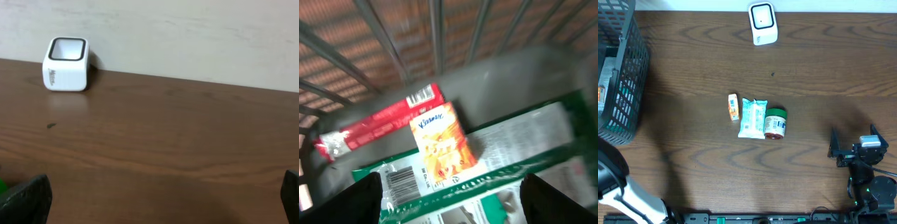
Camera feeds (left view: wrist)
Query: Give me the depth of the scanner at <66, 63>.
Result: Roughly 45.8 cm.
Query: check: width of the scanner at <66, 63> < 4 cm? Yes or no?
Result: no
